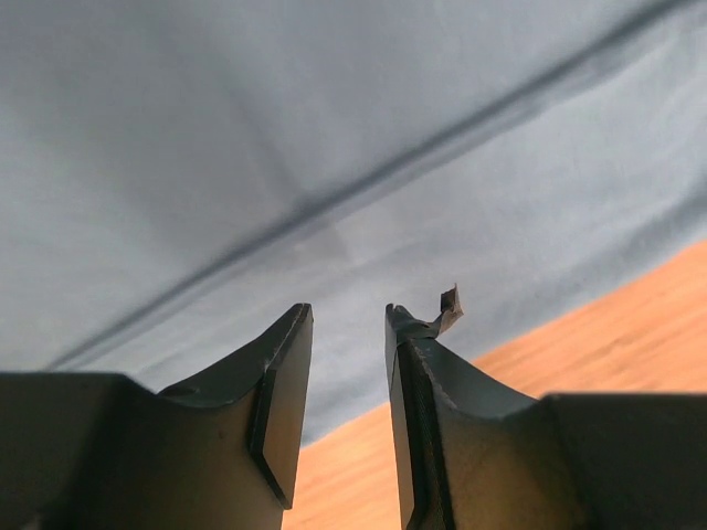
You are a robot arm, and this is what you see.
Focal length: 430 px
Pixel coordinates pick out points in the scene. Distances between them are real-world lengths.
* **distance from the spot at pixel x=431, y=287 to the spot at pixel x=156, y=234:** 0.12 metres
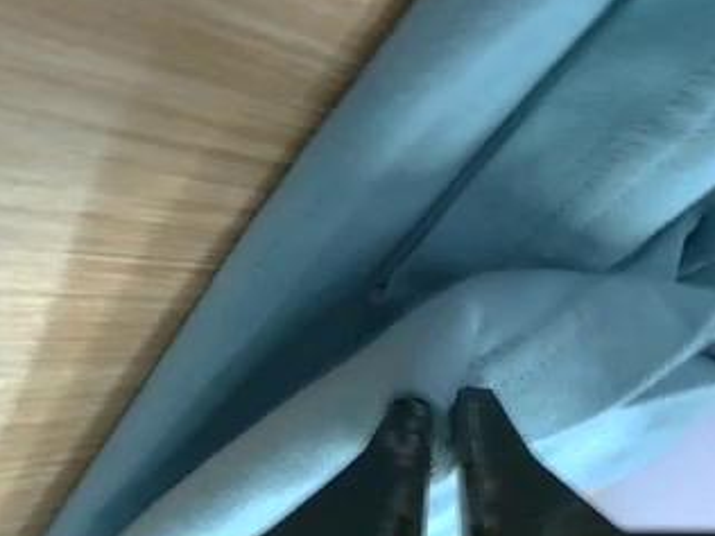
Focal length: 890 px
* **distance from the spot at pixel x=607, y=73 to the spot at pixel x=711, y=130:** 0.02 metres
